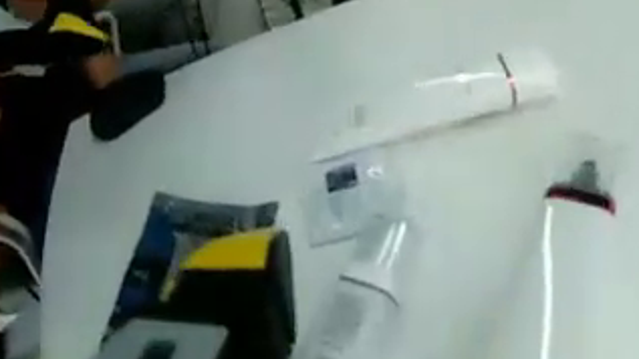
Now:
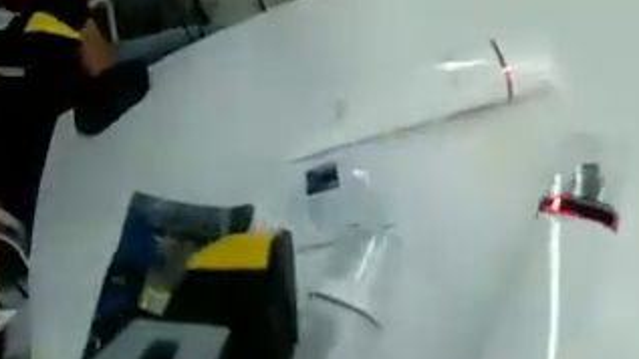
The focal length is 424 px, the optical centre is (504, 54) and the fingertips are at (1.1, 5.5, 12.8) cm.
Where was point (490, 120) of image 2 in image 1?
[498, 125]
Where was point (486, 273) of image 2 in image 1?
[497, 262]
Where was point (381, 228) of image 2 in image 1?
[401, 220]
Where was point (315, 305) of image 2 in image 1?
[342, 287]
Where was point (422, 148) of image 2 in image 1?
[435, 150]
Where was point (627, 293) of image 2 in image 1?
[627, 280]
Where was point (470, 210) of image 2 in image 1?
[482, 205]
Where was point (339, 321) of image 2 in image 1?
[364, 302]
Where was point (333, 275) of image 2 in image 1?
[359, 259]
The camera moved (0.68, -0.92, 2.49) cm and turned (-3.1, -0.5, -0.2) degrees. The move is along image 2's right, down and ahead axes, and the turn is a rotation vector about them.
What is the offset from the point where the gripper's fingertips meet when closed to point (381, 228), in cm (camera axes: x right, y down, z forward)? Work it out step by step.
In image 1: (401, 220)
Lens distortion: too large to triangulate
Depth by eye: about 20.5 cm
Right of the camera: about -6.5 cm
Down from the camera: about 9.3 cm
From the fingertips = (right, down, depth) - fingertips = (-6.5, 9.3, 20.5) - (1.1, 5.5, 12.8) = (-7.6, 3.8, 7.7) cm
If I closed now, would that point be between the fingertips? no
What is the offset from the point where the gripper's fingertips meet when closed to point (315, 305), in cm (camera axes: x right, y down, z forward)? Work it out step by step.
In image 1: (342, 287)
Lens distortion: too large to triangulate
Depth by eye: about 15.4 cm
Right of the camera: about -8.6 cm
Down from the camera: about 11.4 cm
From the fingertips = (right, down, depth) - fingertips = (-8.6, 11.4, 15.4) - (1.1, 5.5, 12.8) = (-9.7, 5.9, 2.6) cm
If I closed now, would that point be between the fingertips? no
